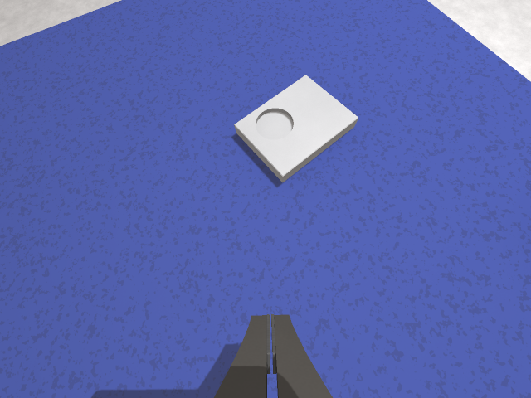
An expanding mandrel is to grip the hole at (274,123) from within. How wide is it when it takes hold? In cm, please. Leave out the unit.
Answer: 3.0
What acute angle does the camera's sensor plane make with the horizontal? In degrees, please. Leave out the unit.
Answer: 20
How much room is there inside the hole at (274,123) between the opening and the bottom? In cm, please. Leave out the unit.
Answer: 0.4
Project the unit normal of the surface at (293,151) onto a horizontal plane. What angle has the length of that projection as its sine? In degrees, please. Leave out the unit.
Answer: 0
